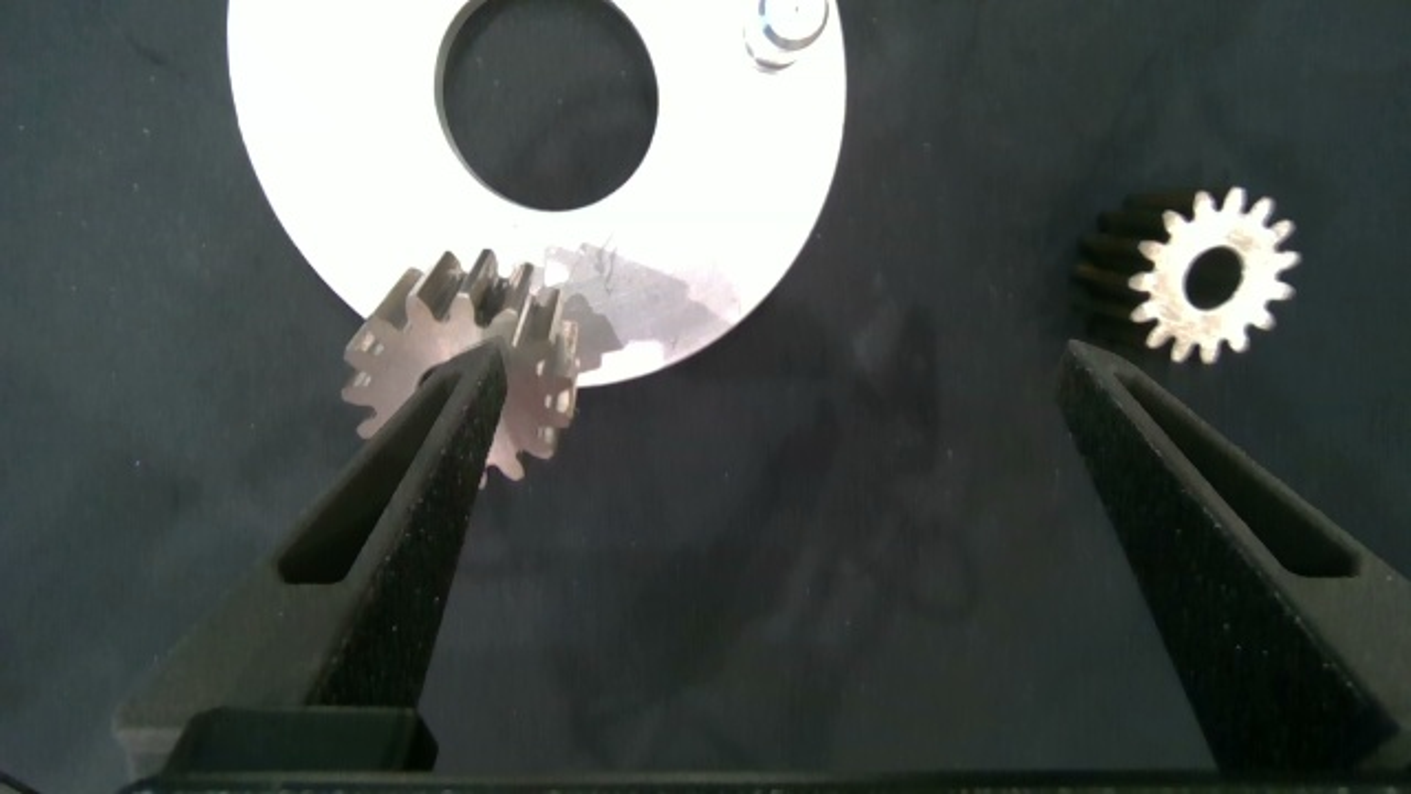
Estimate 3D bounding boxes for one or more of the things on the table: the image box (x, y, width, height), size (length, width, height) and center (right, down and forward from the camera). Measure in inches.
metal gear: [1076, 187, 223, 177], [1.6, 1.6, 1.0], [4.7, -1.3, 7.1] in

